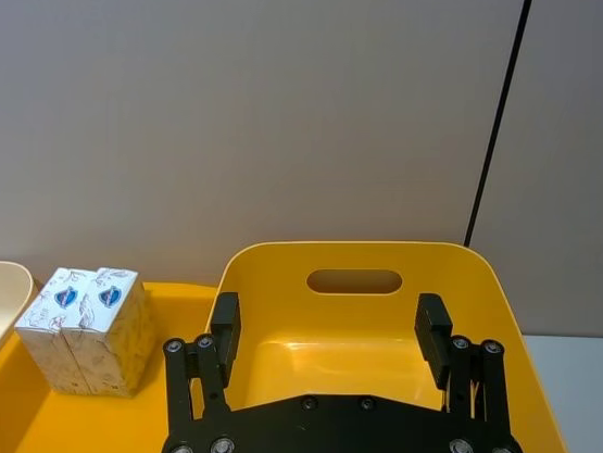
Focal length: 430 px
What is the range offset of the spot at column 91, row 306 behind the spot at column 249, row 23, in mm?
~75 millimeters
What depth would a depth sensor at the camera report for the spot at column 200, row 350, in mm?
~145 millimeters
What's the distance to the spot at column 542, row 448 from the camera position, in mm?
~236 millimeters
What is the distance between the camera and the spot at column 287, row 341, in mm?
~405 millimeters
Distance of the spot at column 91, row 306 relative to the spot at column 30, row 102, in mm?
~152 millimeters
